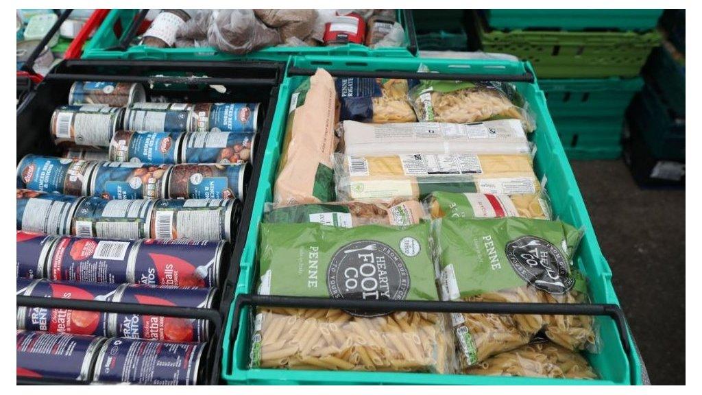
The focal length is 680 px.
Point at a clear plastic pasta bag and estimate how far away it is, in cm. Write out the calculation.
Position in the image: (349, 278)
Edge pixels: (259, 282), (445, 319)
Apparent span = √((445 − 259)² + (319 − 282)²) = 190 px
Physical span ≈ 20.1 cm
Depth = focal length × physical span ÷ apparent span = 680 × 20.1 ÷ 190 = 71.9 cm
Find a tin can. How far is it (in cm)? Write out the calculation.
Position in the image: (149, 362)
Edge pixels: (97, 362), (201, 365)
Apparent span = √((201 − 97)² + (365 − 362)²) = 104 px
Physical span ≈ 10.6 cm
Depth = focal length × physical span ÷ apparent span = 680 × 10.6 ÷ 104 = 69.3 cm
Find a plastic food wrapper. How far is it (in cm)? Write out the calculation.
Position in the image: (432, 175)
Edge pixels: (334, 177), (534, 174)
Apparent span = √((534 − 334)² + (177 − 174)²) = 200 px
Physical span ≈ 26.1 cm
Depth = focal length × physical span ÷ apparent span = 680 × 26.1 ÷ 200 = 88.7 cm
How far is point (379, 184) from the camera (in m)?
0.865
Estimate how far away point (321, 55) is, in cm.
111.1
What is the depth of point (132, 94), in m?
1.021
